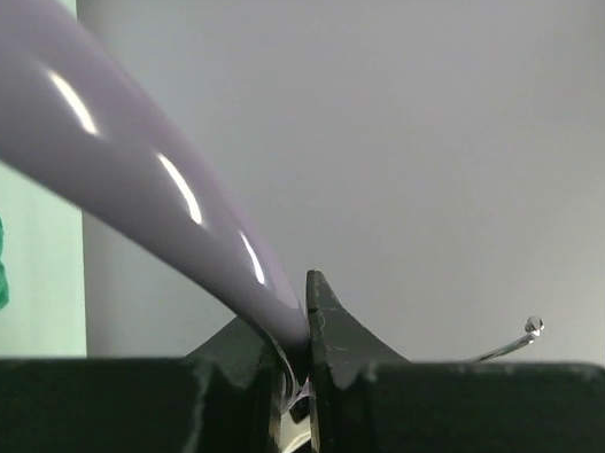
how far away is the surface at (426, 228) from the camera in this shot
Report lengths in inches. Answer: Around 31.0 in.
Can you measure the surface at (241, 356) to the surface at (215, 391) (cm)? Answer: About 4.0 cm apart.
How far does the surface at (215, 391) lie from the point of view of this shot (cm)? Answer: Approximately 3.7 cm.
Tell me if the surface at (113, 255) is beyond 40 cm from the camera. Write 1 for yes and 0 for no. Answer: 1
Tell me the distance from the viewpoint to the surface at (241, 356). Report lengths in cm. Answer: I'd estimate 7.6 cm.
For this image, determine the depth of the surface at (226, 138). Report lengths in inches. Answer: Its depth is about 31.0 in.
